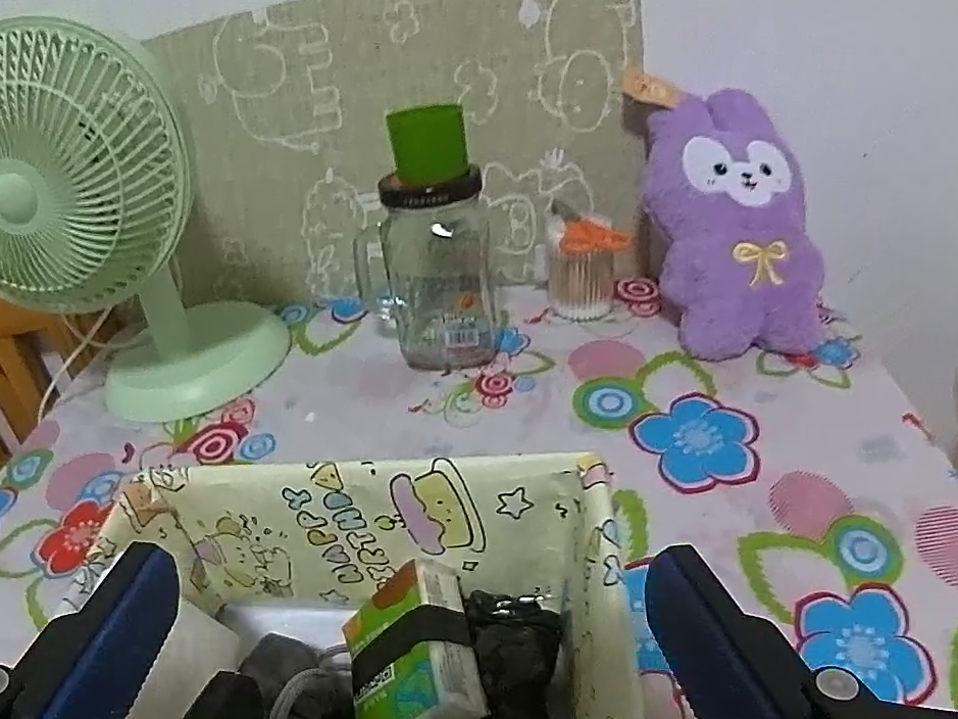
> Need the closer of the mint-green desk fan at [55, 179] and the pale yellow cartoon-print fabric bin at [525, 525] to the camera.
the pale yellow cartoon-print fabric bin
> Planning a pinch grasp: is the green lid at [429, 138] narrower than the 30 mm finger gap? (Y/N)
N
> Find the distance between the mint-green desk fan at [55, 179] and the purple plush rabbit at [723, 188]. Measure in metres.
0.448 m
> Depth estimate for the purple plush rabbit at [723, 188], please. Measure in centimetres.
40.2 cm
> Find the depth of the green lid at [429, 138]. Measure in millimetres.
386 mm
